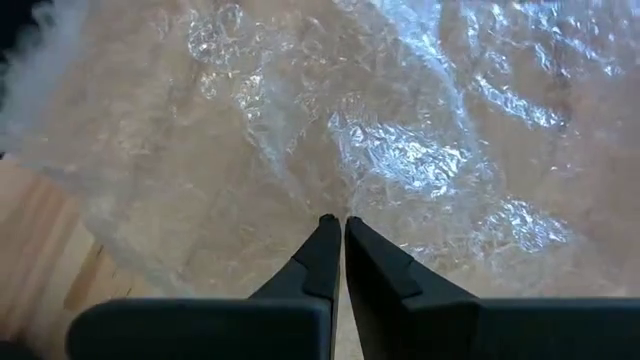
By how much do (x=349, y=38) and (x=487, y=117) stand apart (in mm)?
75

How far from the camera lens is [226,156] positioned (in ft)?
0.489

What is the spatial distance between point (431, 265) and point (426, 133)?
0.196 feet

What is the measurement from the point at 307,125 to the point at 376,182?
0.041 meters

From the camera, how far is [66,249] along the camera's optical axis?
0.475ft

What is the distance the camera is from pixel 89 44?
5.84 inches

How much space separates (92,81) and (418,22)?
0.154m

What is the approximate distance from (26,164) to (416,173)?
0.177 metres

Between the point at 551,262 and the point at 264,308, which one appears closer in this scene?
the point at 264,308

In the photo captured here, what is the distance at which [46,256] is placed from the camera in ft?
0.472

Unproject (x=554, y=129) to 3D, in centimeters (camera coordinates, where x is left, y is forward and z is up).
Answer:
(-11.2, 15.4, 2.5)

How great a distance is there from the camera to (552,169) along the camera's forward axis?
15.2 cm

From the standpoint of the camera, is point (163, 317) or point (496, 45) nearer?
point (163, 317)

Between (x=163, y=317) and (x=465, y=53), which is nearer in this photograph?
(x=163, y=317)

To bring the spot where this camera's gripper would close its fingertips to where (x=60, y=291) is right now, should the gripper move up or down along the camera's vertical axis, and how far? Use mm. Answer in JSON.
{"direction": "down", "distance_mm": 31}

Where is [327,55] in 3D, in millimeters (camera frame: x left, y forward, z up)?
(-4, 150, 58)

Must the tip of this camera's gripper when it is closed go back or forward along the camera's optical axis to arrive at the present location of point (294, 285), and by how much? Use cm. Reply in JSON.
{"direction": "back", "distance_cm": 4.7}

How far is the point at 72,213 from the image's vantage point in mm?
146

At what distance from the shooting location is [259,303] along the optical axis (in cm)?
3.6

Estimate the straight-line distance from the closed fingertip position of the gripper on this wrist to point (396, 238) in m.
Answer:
0.044

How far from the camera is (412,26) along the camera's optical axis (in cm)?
15.1

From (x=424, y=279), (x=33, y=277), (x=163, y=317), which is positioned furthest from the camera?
(x=33, y=277)

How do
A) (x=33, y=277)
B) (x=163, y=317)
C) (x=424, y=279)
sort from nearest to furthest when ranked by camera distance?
(x=163, y=317) → (x=424, y=279) → (x=33, y=277)

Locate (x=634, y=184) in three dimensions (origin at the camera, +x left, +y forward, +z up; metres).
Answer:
(-0.143, 0.146, -0.001)

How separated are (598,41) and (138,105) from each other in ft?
0.717

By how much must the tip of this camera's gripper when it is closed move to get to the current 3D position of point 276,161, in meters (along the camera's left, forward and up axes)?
(0.030, 0.040, 0.028)

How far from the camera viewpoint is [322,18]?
0.151 metres
